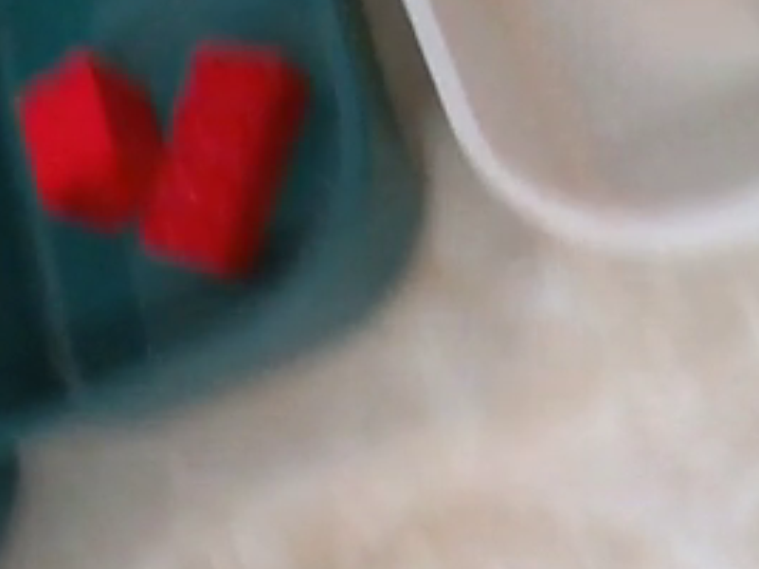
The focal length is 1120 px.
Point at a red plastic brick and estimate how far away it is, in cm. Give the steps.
Pixel: (89, 120)
Edge pixels: (73, 54), (112, 229)
Apparent span = √((112 - 73)² + (229 - 54)²) = 179 px
True span ≈ 5.7 cm
Depth = focal length · true span / apparent span = 1120 · 5.7 / 179 = 35.7 cm
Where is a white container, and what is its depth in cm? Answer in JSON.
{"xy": [626, 92], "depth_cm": 29.0}
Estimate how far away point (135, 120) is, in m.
0.362
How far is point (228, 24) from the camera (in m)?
0.367
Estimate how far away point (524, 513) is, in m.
0.293
